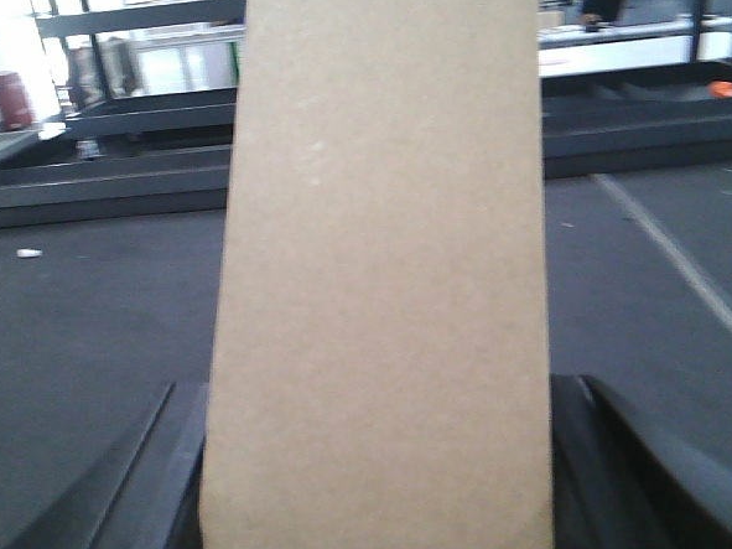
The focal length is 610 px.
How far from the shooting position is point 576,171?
3.280ft

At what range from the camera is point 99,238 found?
41.11 inches

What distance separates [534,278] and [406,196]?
22 mm

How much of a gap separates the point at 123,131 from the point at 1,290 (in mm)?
847

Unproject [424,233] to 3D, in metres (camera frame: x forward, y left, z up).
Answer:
(0.090, -0.009, 0.006)

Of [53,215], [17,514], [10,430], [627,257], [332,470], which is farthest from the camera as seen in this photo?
[53,215]

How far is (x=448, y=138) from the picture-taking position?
0.303 feet

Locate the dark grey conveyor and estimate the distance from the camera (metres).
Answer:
(95, 310), 0.832 metres

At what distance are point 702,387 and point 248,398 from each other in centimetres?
60.4

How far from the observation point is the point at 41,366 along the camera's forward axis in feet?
2.391

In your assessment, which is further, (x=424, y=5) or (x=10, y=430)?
(x=10, y=430)

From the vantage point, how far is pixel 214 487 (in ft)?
0.297

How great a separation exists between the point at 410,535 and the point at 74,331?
2.623ft

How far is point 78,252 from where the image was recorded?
1004 mm

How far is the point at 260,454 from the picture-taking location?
0.288ft

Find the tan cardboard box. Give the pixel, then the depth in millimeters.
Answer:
(380, 223), 91 millimeters

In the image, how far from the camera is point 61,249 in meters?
1.022

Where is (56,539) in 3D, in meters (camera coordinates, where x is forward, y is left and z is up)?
(0.074, 0.036, -0.031)

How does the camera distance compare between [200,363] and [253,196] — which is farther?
[200,363]
